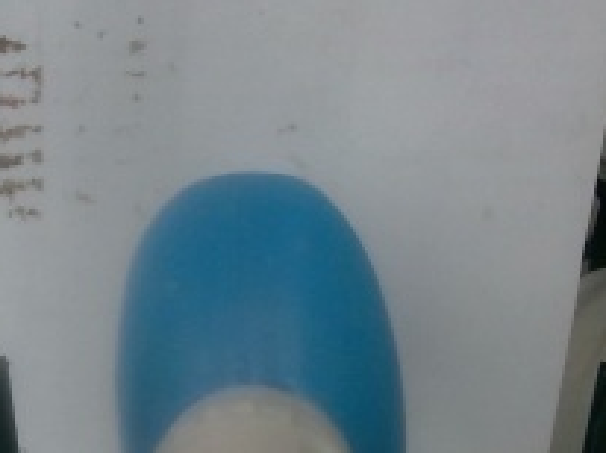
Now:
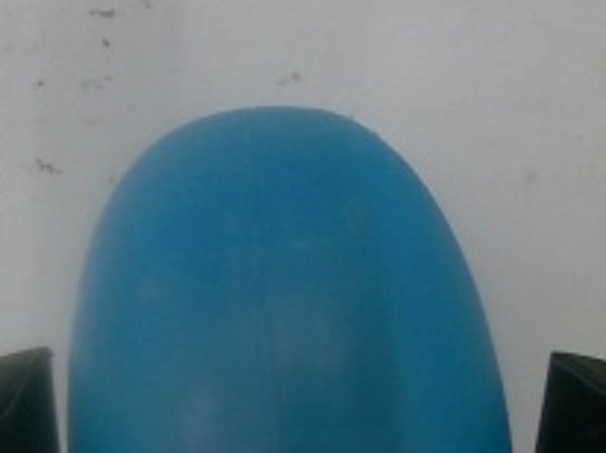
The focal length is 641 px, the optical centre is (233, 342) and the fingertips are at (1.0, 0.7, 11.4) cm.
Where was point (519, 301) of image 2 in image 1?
[477, 316]
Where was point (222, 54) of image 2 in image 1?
[232, 108]
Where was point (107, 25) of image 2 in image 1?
[138, 83]
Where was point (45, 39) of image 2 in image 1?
[87, 94]
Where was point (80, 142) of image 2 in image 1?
[113, 178]
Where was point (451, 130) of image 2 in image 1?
[421, 173]
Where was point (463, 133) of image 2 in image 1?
[431, 176]
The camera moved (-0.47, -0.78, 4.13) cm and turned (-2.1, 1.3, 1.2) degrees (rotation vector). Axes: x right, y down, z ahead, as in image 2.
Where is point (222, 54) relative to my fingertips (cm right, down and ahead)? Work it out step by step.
Match in image 1: (232, 108)
Lens distortion: small
Corrected for the turn = (232, 108) rotated by (2.1, -1.3, -1.2) degrees = (212, 81)
Parallax in y = 81 − 54 = 27 px
Pixels from centre = 81 − 342 = -261 px
Depth = (focal length × move down − pixels from centre × move ahead) ÷ parallax = (641 × (-0.78) − (-261) × 4.13) ÷ 27 = (-499.98 − (-1077.93)) ÷ 27 = 577.95 ÷ 27 = 21.4 cm
Right of the camera = (x − centre x) × depth ÷ focal length = (222 − 233) × 21.4 ÷ 641 = -0.4 cm
Down from the camera = (y − centre y) × depth ÷ focal length = (54 − 342) × 21.4 ÷ 641 = -9.6 cm
From the fingertips = (right, down, depth) − fingertips = (-0.4, -9.6, 21.4) − (1.0, 0.7, 11.4) = (-1.4, -10.3, 10.0) cm
Would the fingertips close on that exact spot? no
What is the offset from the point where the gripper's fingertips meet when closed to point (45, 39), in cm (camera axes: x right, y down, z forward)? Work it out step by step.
Match in image 1: (87, 94)
Lens distortion: small
Corrected for the turn = (87, 94) rotated by (2.1, -1.3, -1.2) degrees = (64, 68)
Parallax in y = 68 − 39 = 29 px
Pixels from centre = 68 − 342 = -274 px
Depth = (focal length × move down − pixels from centre × move ahead) ÷ parallax = (641 × (-0.78) − (-274) × 4.13) ÷ 29 = (-499.98 − (-1131.62)) ÷ 29 = 631.64 ÷ 29 = 21.8 cm
Right of the camera = (x − centre x) × depth ÷ focal length = (45 − 233) × 21.8 ÷ 641 = -6.4 cm
Down from the camera = (y − centre y) × depth ÷ focal length = (39 − 342) × 21.8 ÷ 641 = -10.3 cm
From the fingertips = (right, down, depth) − fingertips = (-6.4, -10.3, 21.8) − (1.0, 0.7, 11.4) = (-7.4, -11.0, 10.4) cm
Would the fingertips close on that exact spot? no
